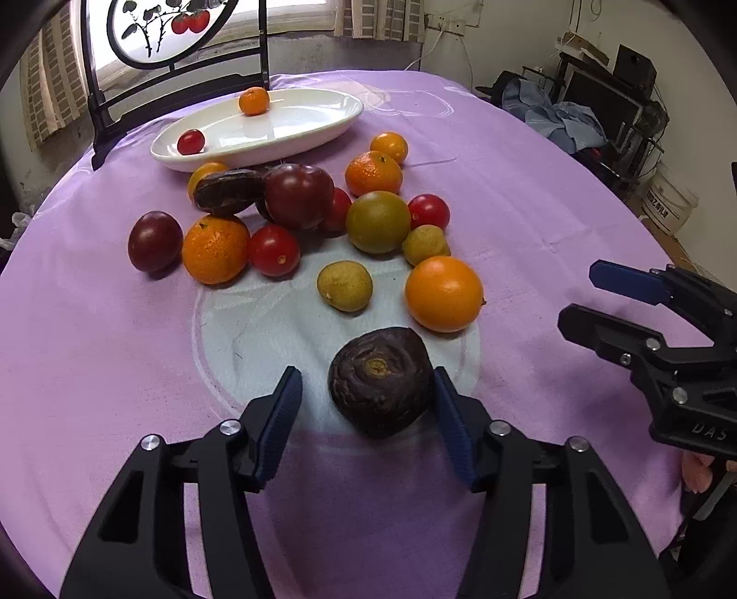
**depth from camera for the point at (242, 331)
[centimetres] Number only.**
13.7

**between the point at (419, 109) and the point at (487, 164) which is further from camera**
point at (419, 109)

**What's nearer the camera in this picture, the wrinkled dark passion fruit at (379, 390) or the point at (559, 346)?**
wrinkled dark passion fruit at (379, 390)

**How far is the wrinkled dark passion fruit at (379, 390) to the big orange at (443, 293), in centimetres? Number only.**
5.2

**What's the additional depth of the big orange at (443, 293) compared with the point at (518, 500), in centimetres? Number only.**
7.7

